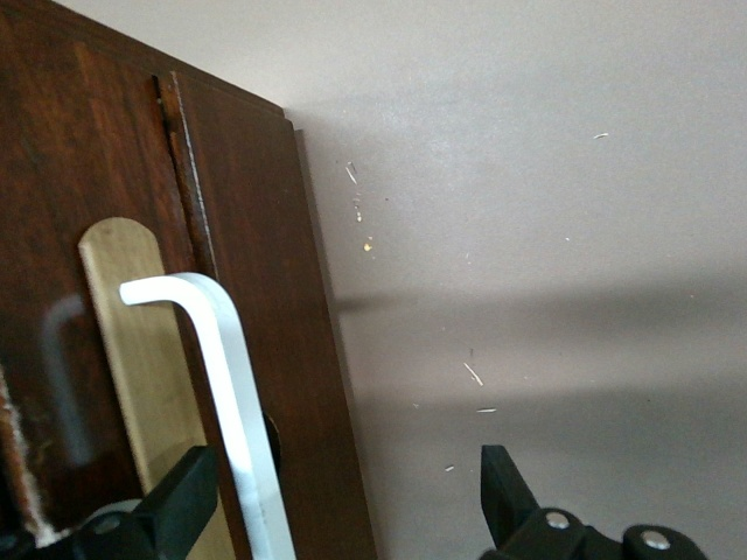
- offset from gripper axis to the white bar handle @ <203, 298>: Left by 4 cm / up by 6 cm
